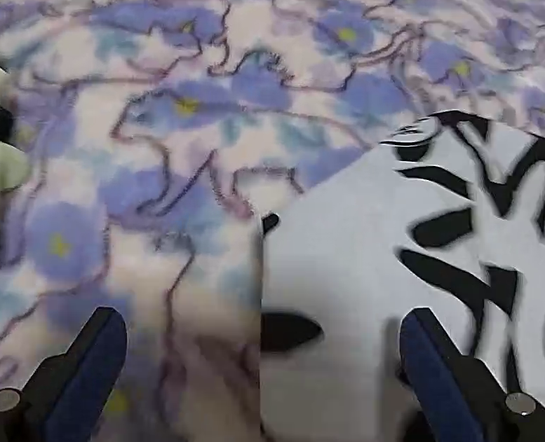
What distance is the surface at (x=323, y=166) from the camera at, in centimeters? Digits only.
23.0
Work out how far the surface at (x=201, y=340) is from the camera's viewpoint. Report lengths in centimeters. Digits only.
17.7
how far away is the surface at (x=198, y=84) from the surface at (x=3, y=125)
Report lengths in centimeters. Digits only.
12.0
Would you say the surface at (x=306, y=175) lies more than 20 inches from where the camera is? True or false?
false
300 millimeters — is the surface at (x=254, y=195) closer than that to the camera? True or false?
true
